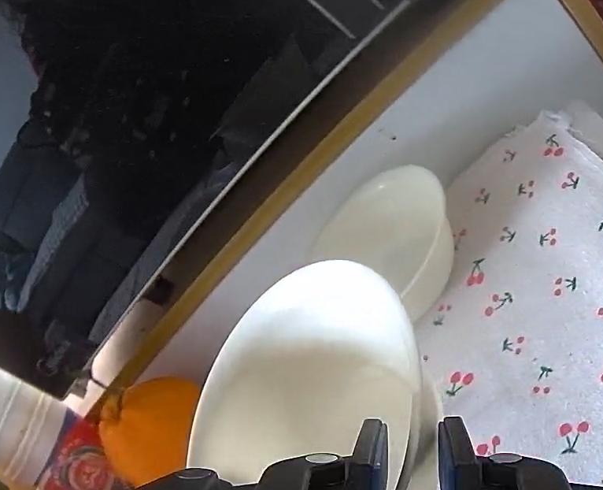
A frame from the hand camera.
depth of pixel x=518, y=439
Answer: approximately 24.2 cm
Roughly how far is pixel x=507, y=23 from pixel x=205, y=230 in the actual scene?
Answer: approximately 27.2 cm
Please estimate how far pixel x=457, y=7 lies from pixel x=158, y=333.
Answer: approximately 32.6 cm
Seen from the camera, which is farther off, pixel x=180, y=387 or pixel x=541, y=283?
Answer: pixel x=180, y=387
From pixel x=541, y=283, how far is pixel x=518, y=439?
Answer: approximately 8.4 cm
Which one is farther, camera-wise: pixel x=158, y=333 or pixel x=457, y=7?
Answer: pixel x=158, y=333
